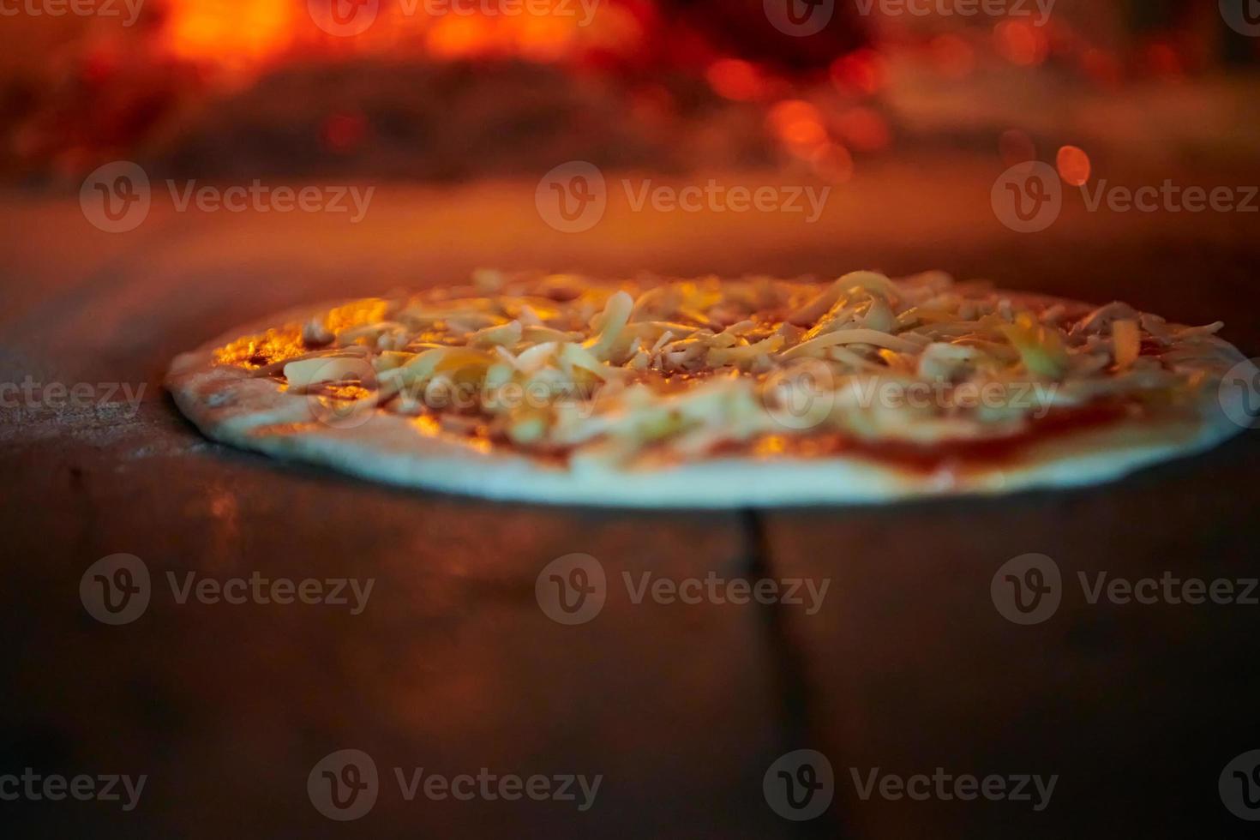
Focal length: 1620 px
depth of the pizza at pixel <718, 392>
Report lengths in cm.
About 43.7 centimetres from the camera.
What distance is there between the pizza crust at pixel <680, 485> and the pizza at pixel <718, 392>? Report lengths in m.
My estimate is 0.033 metres.
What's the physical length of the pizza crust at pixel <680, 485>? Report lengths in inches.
Approximately 11.0 inches.
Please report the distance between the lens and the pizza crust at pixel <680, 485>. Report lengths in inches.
It's 16.5 inches away.
